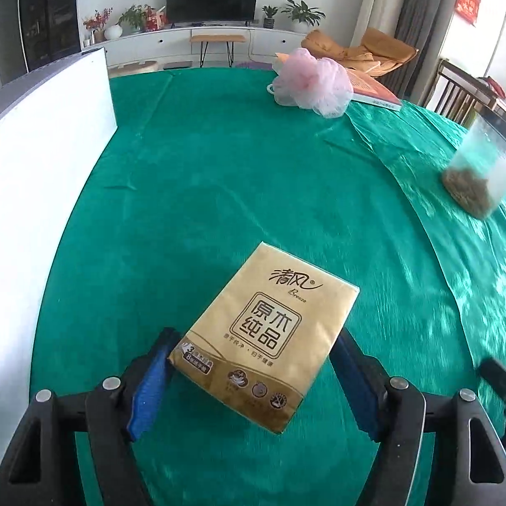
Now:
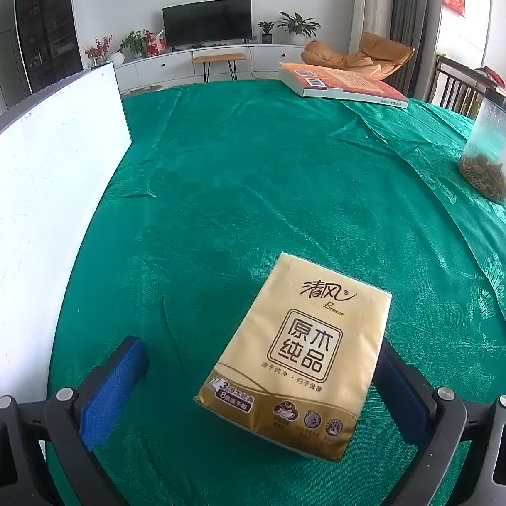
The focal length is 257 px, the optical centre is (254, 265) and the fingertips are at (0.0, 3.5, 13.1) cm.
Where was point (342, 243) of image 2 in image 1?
[309, 250]
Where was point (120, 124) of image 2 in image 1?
[106, 109]
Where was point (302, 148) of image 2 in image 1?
[284, 148]
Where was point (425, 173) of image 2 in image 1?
[405, 183]
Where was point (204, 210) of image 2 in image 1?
[181, 207]
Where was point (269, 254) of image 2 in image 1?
[239, 256]
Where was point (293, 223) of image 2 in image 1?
[264, 226]
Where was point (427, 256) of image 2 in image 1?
[394, 270]
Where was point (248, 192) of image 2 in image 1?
[225, 192]
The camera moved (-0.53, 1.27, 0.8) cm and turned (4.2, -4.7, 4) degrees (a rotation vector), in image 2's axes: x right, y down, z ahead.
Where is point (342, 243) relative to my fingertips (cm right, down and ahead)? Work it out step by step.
In image 1: (309, 250)
Lens distortion: small
Corrected for the turn = (309, 250) rotated by (-4.2, 4.7, -4) degrees = (331, 264)
Parallax in y = 264 - 243 = 21 px
Pixels from centre = 264 - 265 = -1 px
Depth = (focal length * move down - pixels from centre * move ahead) / parallax = (257 * 1.27 - (-1) * 0.8) / 21 = (326.39 - (-0.8)) / 21 = 327.19 / 21 = 15.6 cm
Right of the camera: about 5.6 cm
Down from the camera: about -1.4 cm
From the fingertips = (right, down, depth) - fingertips = (5.6, -1.4, 15.6) - (0.0, 3.5, 13.1) = (5.6, -4.9, 2.5) cm
Between the fingers? no
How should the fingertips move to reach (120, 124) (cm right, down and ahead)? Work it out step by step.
In image 1: (106, 109)
Lens distortion: too large to triangulate
Estimated depth: about 20.3 cm
Right of the camera: about -13.4 cm
Down from the camera: about -14.2 cm
From the fingertips = (right, down, depth) - fingertips = (-13.4, -14.2, 20.3) - (0.0, 3.5, 13.1) = (-13.4, -17.7, 7.2) cm
Between the fingers? no
